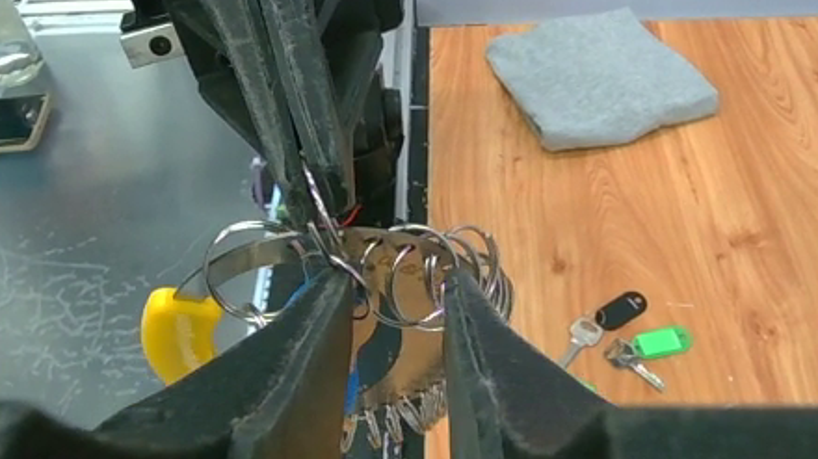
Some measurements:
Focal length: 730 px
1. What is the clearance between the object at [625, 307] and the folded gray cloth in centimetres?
16.4 centimeters
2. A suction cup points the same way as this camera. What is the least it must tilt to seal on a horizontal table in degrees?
37 deg
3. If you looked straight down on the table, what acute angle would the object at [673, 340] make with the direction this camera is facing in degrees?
85 deg
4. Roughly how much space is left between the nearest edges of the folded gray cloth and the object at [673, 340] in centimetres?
20.1 centimeters
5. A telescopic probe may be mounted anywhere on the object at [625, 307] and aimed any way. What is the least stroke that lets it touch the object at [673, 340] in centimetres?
1.6 centimeters
